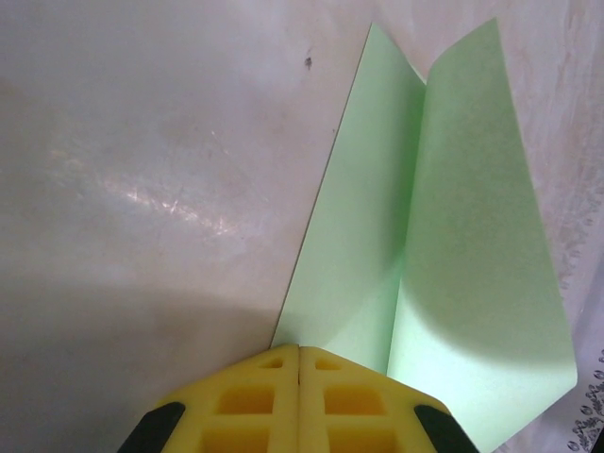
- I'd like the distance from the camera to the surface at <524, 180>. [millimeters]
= 74
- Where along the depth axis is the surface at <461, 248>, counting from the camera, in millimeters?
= 83
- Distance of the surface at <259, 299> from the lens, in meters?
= 0.082
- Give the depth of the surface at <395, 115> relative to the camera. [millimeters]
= 99
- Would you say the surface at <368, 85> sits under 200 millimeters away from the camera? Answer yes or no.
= Yes
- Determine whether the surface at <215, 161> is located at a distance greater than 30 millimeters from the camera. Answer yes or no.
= Yes
